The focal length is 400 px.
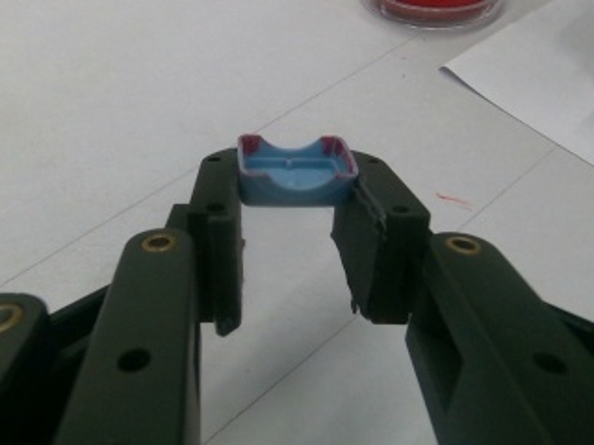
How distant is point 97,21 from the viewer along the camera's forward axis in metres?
0.242

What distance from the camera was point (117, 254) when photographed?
153 mm

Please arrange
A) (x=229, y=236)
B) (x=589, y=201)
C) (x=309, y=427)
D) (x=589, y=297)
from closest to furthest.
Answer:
(x=229, y=236) → (x=309, y=427) → (x=589, y=297) → (x=589, y=201)

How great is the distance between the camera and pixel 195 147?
0.183 m

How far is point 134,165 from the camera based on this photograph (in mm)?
177

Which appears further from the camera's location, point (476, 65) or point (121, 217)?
point (476, 65)

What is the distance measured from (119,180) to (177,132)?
3.6 centimetres

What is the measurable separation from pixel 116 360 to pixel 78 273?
4.57 inches

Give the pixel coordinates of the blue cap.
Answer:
[296,171]

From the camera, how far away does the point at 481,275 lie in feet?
0.229

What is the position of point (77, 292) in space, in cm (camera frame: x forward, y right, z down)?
(14.4, -8.2, 2.6)

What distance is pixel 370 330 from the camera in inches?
5.39

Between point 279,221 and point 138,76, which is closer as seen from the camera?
point 279,221

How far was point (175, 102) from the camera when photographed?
0.200 meters

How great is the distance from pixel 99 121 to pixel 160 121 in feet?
0.105

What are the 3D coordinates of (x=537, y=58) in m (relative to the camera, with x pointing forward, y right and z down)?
(0.210, 0.119, -0.082)

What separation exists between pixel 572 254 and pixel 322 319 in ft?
0.306

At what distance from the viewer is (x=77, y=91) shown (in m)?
0.206
